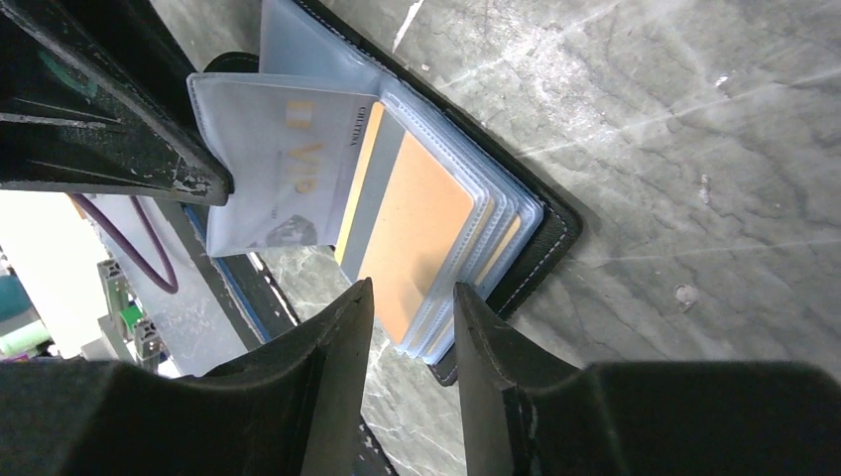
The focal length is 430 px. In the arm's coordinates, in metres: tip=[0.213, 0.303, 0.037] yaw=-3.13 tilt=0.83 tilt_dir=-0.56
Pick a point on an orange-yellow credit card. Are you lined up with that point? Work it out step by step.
Orange-yellow credit card: pixel (417, 228)
Where the gripper would land if lowered straight down: (424, 282)
Gap right in the picture: about -0.003 m
Gap up in the picture: about 0.020 m
Picture right, in the arm's axes = (cos(yaw), sin(yaw)) = (cos(-3.13), sin(-3.13)) = (-1.000, -0.012)
Picture up, in the arm's axes = (-sin(yaw), cos(yaw)) = (0.012, -1.000)
Move = gap right * picture right + gap up * picture up = -0.003 * (-1.000, -0.012) + 0.020 * (0.012, -1.000) = (0.003, -0.020) m
Goal = tip + move = (0.213, 0.303) + (0.003, -0.020) = (0.216, 0.283) m
Length of the move = sqrt(0.003^2 + (-0.020)^2) = 0.02022 m
Lined up (within 0.02 m)? 0.02022 >= 0.02, so no
